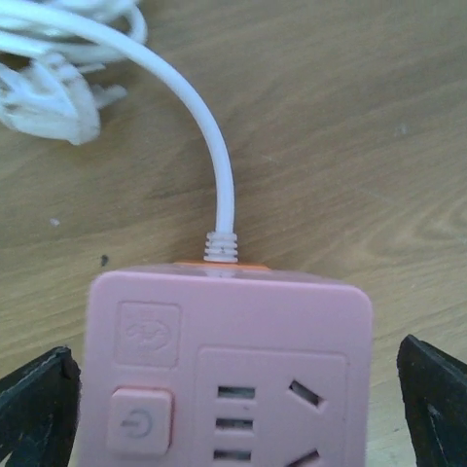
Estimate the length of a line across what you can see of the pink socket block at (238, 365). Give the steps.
Physical size ≈ 5.8 cm
Edges: (84, 365), (369, 365)
Size in the image = 369 − 84 = 285 px
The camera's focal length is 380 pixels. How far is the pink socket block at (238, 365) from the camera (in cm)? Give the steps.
Distance from the camera = focal length × physical size / size in the image = 380 × 5.8 / 285 = 7.7 cm
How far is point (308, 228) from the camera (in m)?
0.169
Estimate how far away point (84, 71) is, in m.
0.153
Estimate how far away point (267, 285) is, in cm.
7.8
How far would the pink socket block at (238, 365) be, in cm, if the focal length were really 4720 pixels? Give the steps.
Distance from the camera = focal length × physical size / size in the image = 4720 × 5.8 / 285 = 96.1 cm
